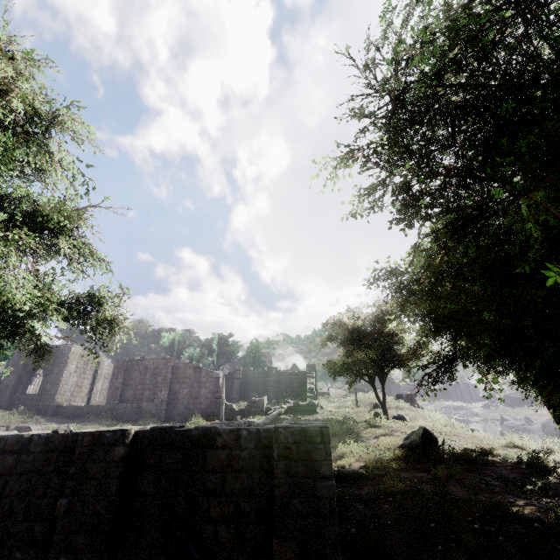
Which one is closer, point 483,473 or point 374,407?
point 483,473

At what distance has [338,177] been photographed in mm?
4398

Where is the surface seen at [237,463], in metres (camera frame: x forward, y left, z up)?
(6.67, 1.01, -4.37)

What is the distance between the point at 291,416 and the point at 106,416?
1657 centimetres

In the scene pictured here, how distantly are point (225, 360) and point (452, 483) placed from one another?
65.3 meters

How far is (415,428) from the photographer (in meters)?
17.7

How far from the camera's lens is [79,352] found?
30.2m

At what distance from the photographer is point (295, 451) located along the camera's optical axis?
20.7ft

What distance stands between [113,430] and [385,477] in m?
9.46

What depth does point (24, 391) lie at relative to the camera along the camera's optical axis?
28.1 m

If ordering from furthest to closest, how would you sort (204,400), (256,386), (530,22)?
1. (256,386)
2. (204,400)
3. (530,22)

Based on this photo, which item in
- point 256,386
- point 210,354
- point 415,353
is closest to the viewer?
point 415,353

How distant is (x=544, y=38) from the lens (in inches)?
91.3

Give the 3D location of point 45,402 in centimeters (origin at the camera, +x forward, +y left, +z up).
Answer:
(2697, 2263, -1184)

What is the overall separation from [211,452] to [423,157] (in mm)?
7511

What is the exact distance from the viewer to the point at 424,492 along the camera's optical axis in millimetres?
8453

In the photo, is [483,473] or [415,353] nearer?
[483,473]

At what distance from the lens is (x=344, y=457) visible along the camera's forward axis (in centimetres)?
1319

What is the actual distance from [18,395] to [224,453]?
32.9 meters

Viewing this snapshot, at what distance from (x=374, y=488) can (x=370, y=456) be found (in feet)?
10.9

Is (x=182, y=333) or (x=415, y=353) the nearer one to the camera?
(x=415, y=353)

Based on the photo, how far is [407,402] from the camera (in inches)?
1289

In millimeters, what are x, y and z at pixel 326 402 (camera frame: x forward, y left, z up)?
(38656, -6463, -16852)
